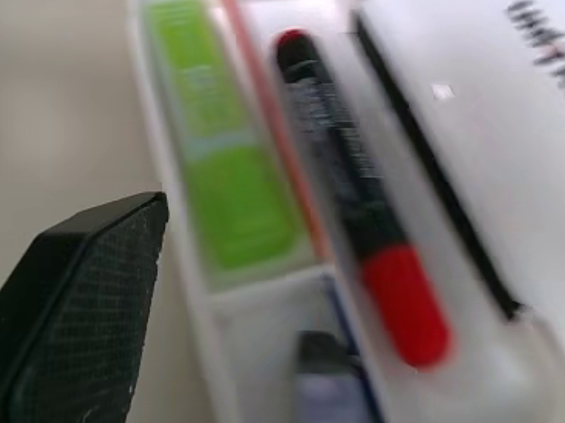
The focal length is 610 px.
The scene depth at the lime-green marker located at <247, 219> is 8 inches.
The range from the camera to the red marker located at <391, 269> is 7 inches.
